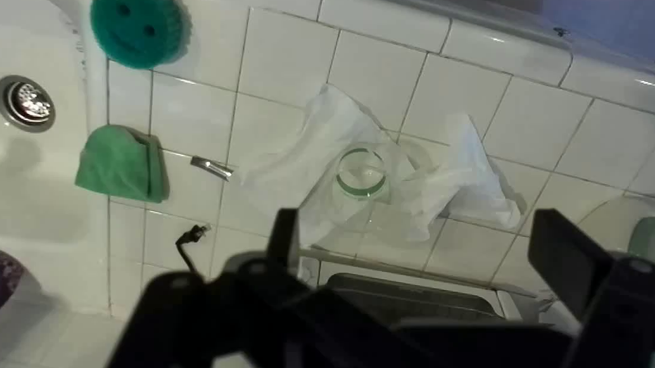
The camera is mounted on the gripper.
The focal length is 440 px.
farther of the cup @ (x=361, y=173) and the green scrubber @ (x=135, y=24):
the cup
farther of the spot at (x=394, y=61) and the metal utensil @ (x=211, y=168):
the metal utensil @ (x=211, y=168)
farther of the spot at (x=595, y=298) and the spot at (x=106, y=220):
the spot at (x=106, y=220)
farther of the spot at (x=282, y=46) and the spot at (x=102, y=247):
the spot at (x=102, y=247)
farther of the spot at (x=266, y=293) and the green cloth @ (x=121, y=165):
the green cloth @ (x=121, y=165)
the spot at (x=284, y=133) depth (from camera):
0.601 metres
